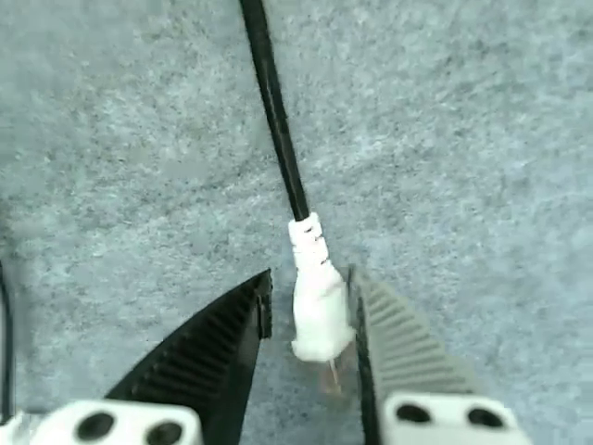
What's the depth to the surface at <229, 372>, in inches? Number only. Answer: 3.6
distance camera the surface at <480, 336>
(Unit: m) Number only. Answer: 0.131
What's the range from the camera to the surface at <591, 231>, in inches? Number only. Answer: 4.5
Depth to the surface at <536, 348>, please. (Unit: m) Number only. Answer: 0.134
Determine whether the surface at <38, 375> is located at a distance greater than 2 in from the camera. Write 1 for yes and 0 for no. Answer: 1
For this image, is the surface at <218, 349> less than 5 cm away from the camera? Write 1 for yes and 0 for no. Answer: 0
